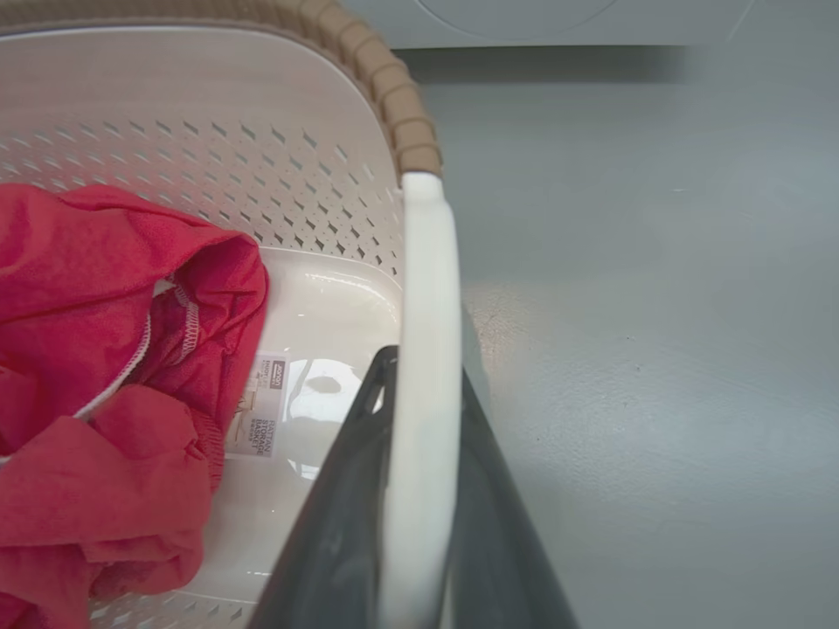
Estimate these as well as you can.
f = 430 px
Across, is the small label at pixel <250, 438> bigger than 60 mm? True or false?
false
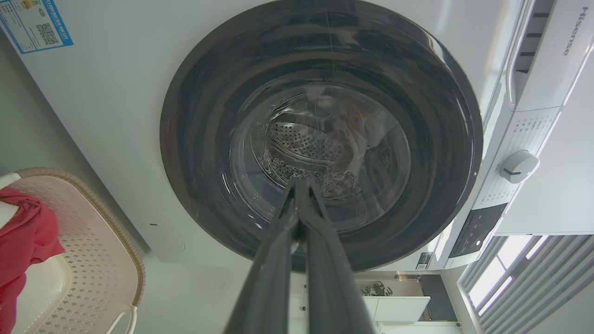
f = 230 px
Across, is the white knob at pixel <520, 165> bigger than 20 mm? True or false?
true
